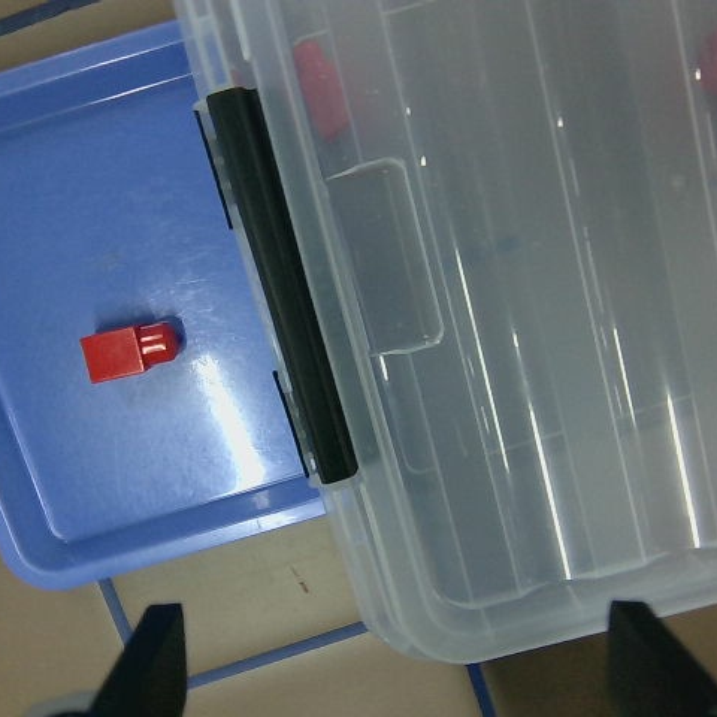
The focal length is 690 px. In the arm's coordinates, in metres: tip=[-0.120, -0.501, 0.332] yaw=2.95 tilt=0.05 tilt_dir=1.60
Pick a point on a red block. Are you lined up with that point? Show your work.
Red block: pixel (121, 351)
Going straight down, the gripper lands at: (369, 434)
Offset right in the picture ≈ -0.157 m
Offset up in the picture ≈ 0.021 m
Picture right, in the arm's axes = (cos(yaw), sin(yaw)) = (cos(2.95), sin(2.95)) = (-0.982, 0.190)
Picture up, in the arm's axes = (-sin(yaw), cos(yaw)) = (-0.190, -0.982)
Move = offset right × picture right + offset up × picture up = -0.157 × (-0.982, 0.190) + 0.021 × (-0.190, -0.982) = (0.150, -0.050) m
Goal = tip + move = (-0.120, -0.501) + (0.150, -0.050) = (0.030, -0.551) m
Distance to move = √(0.150² + (-0.050)²) = 0.158 m
Lined up (within 0.02 m)? 0.158 ≥ 0.02, so no
